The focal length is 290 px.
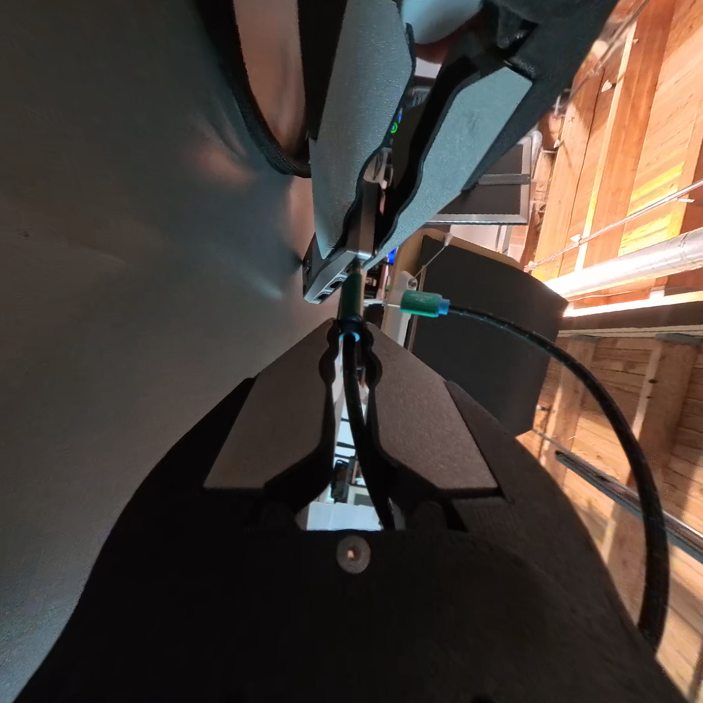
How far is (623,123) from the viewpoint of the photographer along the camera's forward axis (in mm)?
3611

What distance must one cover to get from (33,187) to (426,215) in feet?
0.437

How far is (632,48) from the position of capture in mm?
3552

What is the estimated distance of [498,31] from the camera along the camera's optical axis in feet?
0.298

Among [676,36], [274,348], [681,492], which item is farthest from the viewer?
[676,36]

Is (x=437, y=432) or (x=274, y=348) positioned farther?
(x=274, y=348)

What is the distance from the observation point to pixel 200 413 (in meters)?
0.128

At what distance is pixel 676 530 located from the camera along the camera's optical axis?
6.810ft

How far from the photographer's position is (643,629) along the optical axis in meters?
0.083

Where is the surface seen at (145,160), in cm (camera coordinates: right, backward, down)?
(-5.7, -8.1, -5.3)

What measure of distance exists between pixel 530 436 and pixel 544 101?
5808 millimetres

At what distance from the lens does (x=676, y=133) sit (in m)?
3.147

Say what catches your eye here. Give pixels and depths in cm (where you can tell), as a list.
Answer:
- black cable (599,391)
- green HDMI plug (350,300): 14.2 cm

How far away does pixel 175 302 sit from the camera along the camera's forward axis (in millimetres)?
102

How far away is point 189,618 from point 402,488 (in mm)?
45

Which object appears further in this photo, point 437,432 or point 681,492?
point 681,492

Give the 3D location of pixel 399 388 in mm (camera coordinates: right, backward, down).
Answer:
(15, -92, 12)

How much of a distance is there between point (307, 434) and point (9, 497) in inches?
2.53
